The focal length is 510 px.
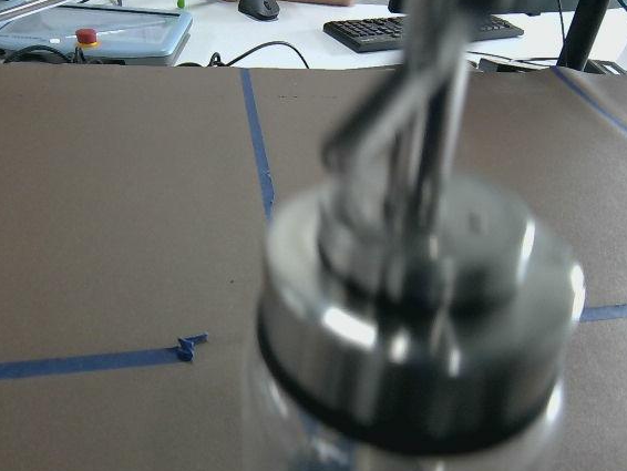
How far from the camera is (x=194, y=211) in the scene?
37.1cm

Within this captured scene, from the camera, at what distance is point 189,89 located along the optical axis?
0.533 m

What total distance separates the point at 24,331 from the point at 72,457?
8.3cm

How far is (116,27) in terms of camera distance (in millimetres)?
866

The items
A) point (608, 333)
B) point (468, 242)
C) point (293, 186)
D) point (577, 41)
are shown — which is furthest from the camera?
point (577, 41)

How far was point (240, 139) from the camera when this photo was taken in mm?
461

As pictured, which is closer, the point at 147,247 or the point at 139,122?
the point at 147,247

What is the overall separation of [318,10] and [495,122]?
76.1cm

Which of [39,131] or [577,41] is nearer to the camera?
[39,131]

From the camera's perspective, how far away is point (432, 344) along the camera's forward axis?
22.1cm

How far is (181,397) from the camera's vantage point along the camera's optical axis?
25.1 centimetres

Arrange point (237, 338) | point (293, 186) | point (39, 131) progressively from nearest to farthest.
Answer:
1. point (237, 338)
2. point (293, 186)
3. point (39, 131)

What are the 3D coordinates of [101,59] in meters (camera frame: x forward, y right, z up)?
(0.770, -0.318, 0.265)

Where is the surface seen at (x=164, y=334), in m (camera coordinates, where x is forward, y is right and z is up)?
(0.281, -0.082, -0.054)

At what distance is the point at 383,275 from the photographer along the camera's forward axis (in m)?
0.222

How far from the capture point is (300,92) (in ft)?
1.819

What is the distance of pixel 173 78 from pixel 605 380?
1.583 feet

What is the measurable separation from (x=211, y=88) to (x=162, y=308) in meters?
0.316

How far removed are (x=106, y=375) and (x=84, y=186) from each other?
0.177 meters

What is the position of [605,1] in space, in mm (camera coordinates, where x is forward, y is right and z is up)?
(710, 407, 327)

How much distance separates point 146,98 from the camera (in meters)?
0.507

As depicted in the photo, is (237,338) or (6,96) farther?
(6,96)

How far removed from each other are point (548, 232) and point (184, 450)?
286mm
